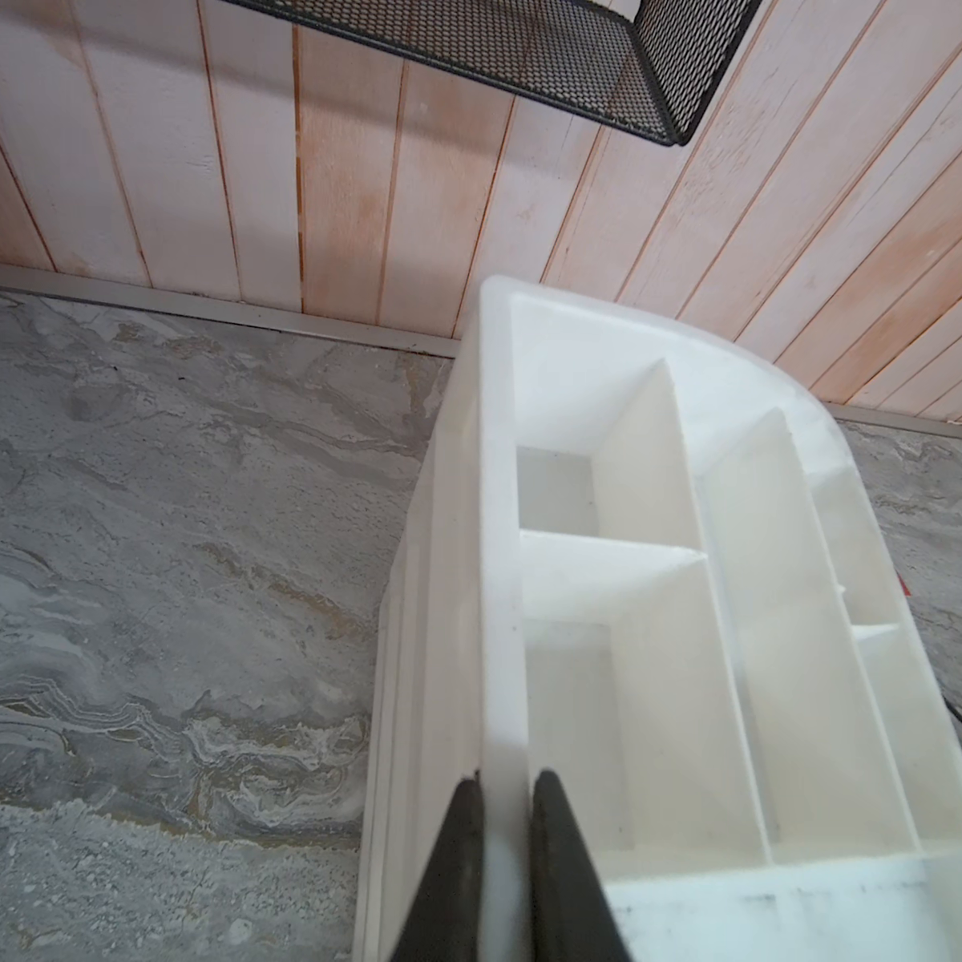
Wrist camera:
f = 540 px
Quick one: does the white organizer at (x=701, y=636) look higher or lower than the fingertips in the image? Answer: higher
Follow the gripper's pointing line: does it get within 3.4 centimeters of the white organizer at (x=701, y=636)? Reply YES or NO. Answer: NO
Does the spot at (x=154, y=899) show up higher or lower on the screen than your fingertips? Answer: lower
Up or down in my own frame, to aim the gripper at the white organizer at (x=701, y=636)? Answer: down
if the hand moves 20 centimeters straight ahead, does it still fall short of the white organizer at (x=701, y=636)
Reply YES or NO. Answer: NO
